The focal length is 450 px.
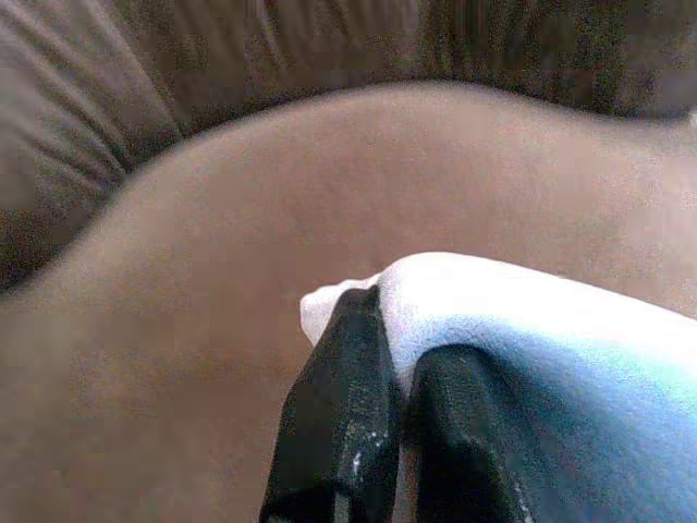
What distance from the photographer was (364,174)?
0.41 m

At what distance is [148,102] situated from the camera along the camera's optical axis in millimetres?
465

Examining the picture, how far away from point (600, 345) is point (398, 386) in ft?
0.11

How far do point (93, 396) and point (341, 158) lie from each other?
28.9 cm

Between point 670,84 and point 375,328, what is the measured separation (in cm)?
49.2

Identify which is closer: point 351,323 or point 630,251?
point 351,323

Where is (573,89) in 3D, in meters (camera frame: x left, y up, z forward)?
(-0.239, 0.186, 0.474)

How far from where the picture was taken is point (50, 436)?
0.28 meters

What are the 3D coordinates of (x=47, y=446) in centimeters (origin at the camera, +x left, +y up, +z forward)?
(18.9, -11.4, 27.4)

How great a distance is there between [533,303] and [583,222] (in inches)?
11.91

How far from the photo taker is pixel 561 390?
7.0cm

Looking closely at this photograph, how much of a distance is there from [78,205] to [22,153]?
62mm

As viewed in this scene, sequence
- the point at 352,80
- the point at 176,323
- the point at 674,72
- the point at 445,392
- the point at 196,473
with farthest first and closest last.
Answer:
the point at 352,80 → the point at 674,72 → the point at 176,323 → the point at 196,473 → the point at 445,392

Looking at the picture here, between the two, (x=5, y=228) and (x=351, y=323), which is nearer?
(x=351, y=323)

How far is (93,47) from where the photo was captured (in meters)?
0.42

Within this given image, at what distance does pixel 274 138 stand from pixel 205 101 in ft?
0.30

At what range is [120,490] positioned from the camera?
24.7 centimetres

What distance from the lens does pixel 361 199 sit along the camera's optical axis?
378mm

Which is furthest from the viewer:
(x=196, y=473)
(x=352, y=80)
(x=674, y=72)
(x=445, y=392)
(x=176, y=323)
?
(x=352, y=80)

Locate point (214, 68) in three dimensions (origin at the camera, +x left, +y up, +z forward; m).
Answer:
(0.151, 0.213, 0.484)

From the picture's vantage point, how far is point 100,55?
421 mm

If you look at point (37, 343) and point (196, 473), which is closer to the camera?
point (196, 473)

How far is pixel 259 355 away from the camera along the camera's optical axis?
27.9 centimetres
